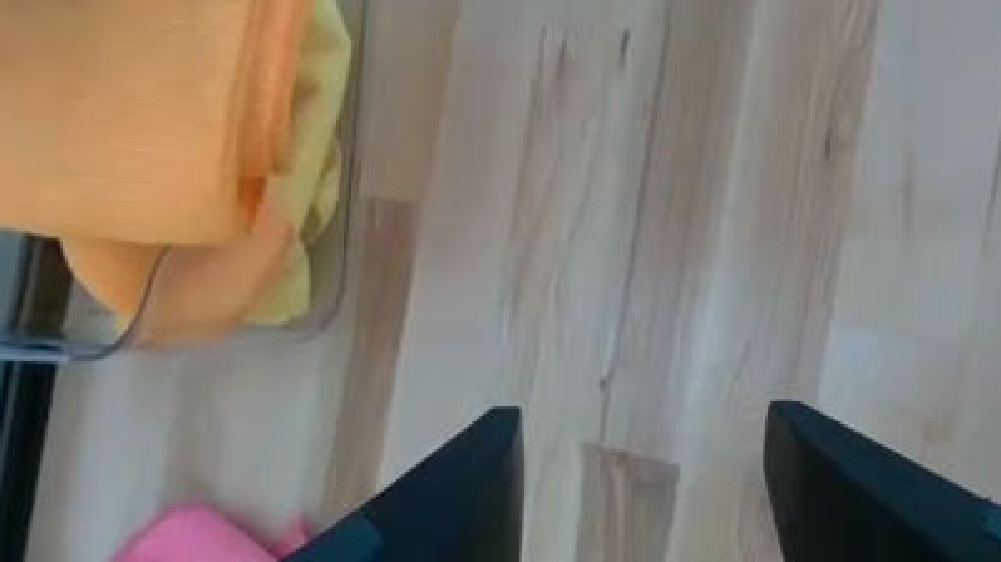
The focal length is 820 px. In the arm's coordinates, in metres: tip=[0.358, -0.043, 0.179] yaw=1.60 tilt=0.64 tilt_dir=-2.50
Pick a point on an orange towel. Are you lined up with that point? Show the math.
Orange towel: at (41, 94)
Spot straight below the gripper: (810, 434)
Error right in the image ≈ -0.230 m
Error up in the image ≈ 0.113 m
Image right, in the arm's axes = (cos(yaw), sin(yaw)) = (cos(1.60), sin(1.60)) = (-0.029, 1.000)
Image up, in the arm's axes = (-sin(yaw), cos(yaw)) = (-1.000, -0.029)
Move = error right × image right + error up × image up = -0.230 × (-0.029, 1.000) + 0.113 × (-1.000, -0.029) = (-0.106, -0.233) m
New position = tip + move = (0.358, -0.043) + (-0.106, -0.233) = (0.252, -0.276) m
Length of the move = √((-0.106)² + (-0.233)²) = 0.256 m
Lined up (within 0.02 m)? 0.256 ≥ 0.02, so no
